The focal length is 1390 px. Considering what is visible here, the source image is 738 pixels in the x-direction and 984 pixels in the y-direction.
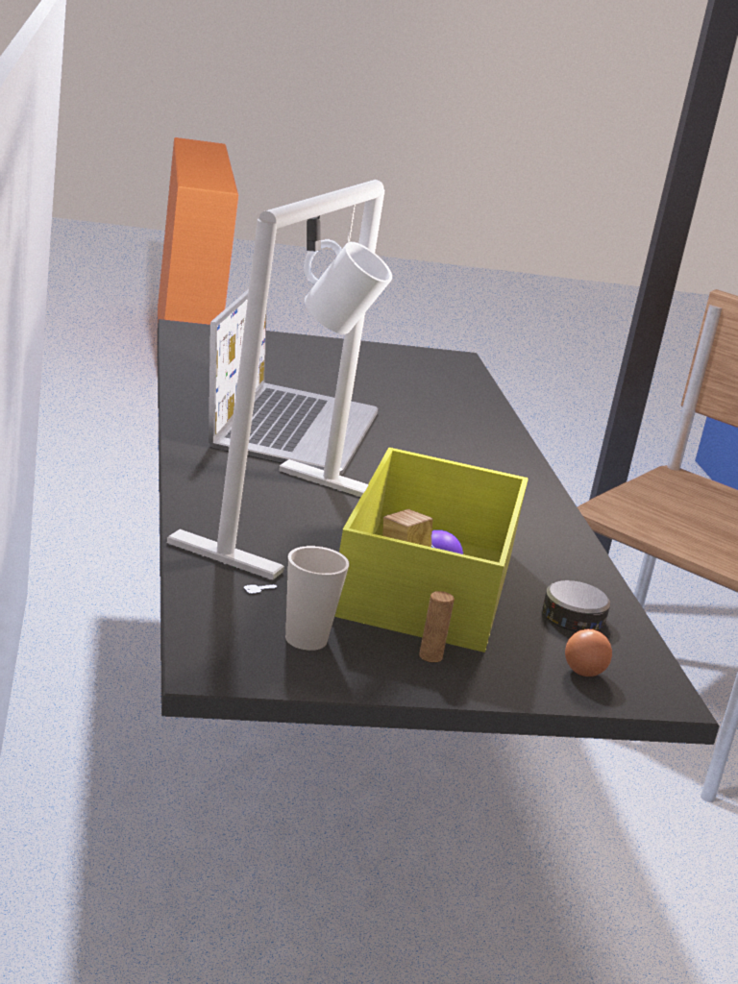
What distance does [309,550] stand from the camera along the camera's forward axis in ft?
5.460

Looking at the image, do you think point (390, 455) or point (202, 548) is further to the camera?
point (390, 455)

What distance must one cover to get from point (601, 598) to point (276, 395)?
2.644 feet

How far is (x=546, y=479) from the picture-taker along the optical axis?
2277 mm

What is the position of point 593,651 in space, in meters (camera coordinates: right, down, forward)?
(0.269, 0.191, 1.669)

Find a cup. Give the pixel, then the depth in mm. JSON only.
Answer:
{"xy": [312, 595], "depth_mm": 1617}

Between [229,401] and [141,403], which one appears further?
[141,403]

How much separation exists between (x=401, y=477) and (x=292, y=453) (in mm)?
268

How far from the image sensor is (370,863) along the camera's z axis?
2334 mm

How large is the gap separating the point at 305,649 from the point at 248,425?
30.0cm

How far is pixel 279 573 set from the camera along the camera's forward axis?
1815mm

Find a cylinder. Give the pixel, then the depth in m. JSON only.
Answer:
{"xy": [436, 627], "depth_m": 1.653}

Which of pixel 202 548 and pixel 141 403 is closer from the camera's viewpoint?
pixel 202 548

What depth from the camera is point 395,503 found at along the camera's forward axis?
78.37 inches

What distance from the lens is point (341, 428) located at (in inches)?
81.70

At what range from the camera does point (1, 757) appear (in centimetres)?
244.2

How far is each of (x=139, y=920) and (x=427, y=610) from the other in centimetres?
77.8

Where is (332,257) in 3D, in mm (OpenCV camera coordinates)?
(-158, -1027, 6083)

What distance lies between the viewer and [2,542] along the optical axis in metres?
2.007
